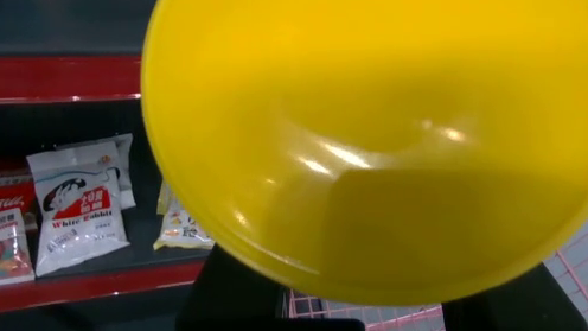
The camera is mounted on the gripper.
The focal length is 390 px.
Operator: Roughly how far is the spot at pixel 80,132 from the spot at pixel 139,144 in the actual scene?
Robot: Close to 0.110 m.
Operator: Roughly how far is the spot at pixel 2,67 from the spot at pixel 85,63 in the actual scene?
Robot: Close to 0.062 m.
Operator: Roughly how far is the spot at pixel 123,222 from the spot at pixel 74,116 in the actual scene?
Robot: Close to 0.233 m.
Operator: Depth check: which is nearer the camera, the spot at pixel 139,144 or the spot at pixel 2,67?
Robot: That would be the spot at pixel 2,67.
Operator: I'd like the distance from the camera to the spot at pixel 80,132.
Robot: It's 0.783 m away.
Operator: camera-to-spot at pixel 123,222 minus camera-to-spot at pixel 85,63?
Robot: The spot at pixel 123,222 sits 0.355 m further back.
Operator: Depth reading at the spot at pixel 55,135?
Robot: That's 0.782 m.
